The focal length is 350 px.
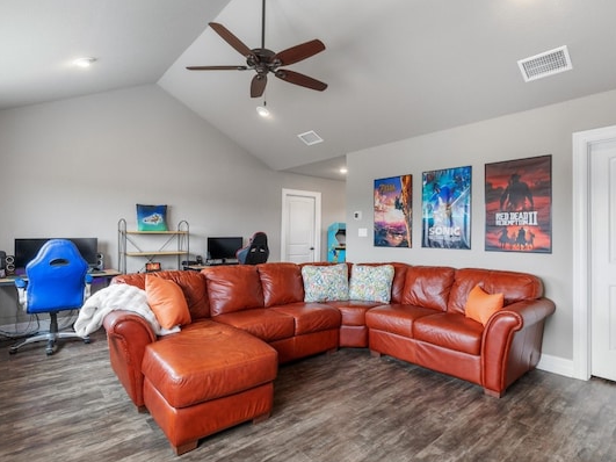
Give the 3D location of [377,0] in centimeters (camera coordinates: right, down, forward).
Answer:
(56, -182, 277)

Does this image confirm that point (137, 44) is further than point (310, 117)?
No

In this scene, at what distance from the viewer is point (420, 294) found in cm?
369

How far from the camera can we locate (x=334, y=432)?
213cm

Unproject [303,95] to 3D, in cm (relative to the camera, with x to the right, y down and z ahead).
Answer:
(-4, -166, 436)

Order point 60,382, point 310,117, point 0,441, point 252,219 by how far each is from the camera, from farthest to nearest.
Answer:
point 252,219, point 310,117, point 60,382, point 0,441

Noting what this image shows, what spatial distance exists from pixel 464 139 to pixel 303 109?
2.06 m

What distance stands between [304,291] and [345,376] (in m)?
1.20

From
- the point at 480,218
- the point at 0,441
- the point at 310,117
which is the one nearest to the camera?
the point at 0,441

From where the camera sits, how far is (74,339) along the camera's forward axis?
4122 millimetres

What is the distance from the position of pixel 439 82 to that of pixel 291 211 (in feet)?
14.0

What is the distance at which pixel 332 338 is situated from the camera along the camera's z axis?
3526 mm

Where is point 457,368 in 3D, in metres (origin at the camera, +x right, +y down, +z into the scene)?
(1.22, 1.12, 2.75)

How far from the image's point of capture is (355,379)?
2.92 m

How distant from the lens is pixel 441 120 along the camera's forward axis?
152 inches

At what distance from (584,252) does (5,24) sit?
478 cm

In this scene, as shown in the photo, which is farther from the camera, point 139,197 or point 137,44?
point 139,197

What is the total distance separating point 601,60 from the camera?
2531mm

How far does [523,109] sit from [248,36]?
2859mm

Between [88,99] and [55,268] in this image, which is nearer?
[55,268]

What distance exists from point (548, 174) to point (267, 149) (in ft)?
14.0

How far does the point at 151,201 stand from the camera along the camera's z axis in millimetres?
5521

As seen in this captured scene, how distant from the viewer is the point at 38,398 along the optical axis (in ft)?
8.72
